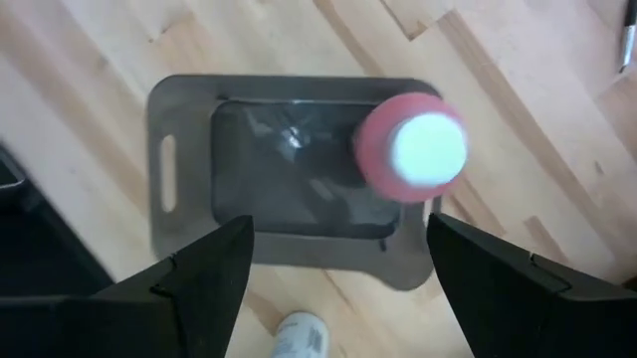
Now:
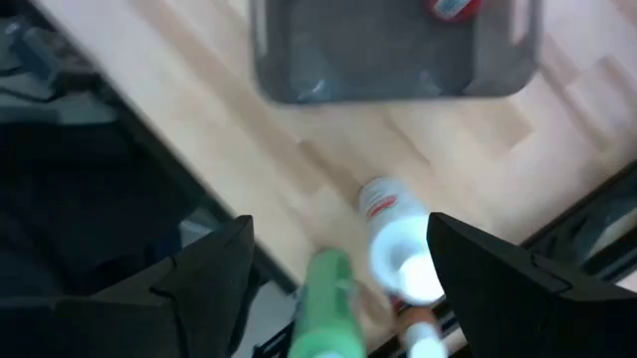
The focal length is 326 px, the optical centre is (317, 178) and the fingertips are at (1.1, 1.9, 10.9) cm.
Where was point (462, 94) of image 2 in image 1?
[384, 244]
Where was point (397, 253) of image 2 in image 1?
out of view
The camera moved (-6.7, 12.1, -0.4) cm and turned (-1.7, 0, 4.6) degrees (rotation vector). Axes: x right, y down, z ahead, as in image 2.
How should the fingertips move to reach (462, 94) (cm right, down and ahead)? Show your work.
In image 1: (384, 244)
Lens distortion: small
With the camera's turn undone = (384, 244) rotated by (1.7, 0, -4.6) degrees = (388, 228)
Parallax in y = 228 - 94 = 134 px
Pixels from centre = 228 - 178 = 50 px
Depth = (focal length · move down - pixels from centre · move ahead) / parallax = (326 · 12.1 - 50 · (-0.4)) / 134 = (3944.6 - (-20)) / 134 = 3964.6 / 134 = 29.6 cm
Right of the camera ≈ 13.3 cm
Down from the camera ≈ -7.7 cm
Offset = (right, down, depth) - fingertips = (13.3, -7.7, 29.6) - (1.1, 1.9, 10.9) = (12.2, -9.6, 18.7) cm
Between the fingers? no
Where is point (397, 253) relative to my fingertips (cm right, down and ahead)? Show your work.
In image 1: out of view, so can't triangulate
Depth ≈ 17.5 cm
Right of the camera = (x - centre x) · depth / focal length = (397 - 317) · 17.5 / 326 = 4.3 cm
Down from the camera = (y - centre y) · depth / focal length = (253 - 178) · 17.5 / 326 = 4.0 cm
Offset = (right, down, depth) - fingertips = (4.3, 4.0, 17.5) - (1.1, 1.9, 10.9) = (3.2, 2.1, 6.6) cm
Between the fingers? no
